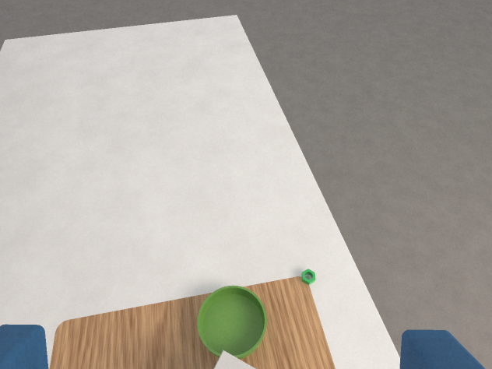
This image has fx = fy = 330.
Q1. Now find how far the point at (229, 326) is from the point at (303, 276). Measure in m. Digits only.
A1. 0.108

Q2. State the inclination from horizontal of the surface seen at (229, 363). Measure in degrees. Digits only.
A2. 0

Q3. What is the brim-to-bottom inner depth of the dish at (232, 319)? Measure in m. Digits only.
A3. 0.019

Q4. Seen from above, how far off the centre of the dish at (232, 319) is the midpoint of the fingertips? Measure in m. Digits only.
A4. 0.088

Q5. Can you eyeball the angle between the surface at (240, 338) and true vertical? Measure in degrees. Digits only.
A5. 90

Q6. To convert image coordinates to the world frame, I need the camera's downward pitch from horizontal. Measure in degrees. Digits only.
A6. 52

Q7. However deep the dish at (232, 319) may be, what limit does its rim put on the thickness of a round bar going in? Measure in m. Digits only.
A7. 0.072

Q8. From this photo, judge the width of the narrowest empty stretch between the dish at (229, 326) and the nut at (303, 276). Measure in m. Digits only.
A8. 0.063

